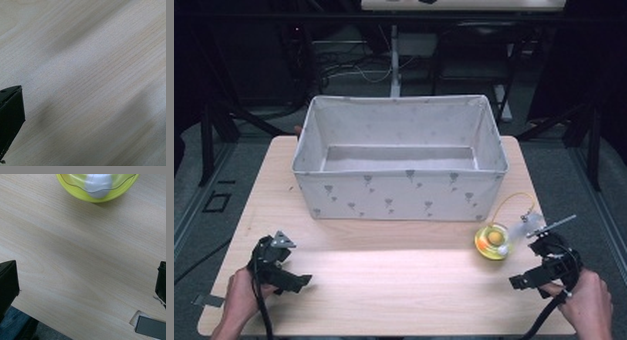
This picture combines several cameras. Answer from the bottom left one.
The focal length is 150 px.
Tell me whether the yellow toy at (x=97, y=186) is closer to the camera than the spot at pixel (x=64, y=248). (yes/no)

yes

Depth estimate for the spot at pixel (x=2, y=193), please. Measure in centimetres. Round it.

19 centimetres

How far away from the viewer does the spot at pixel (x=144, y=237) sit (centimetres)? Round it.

18 centimetres

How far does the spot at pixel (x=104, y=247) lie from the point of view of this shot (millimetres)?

182 millimetres

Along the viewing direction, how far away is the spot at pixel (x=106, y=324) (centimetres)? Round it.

19 centimetres

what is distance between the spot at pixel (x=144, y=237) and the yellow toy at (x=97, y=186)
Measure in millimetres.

85 millimetres

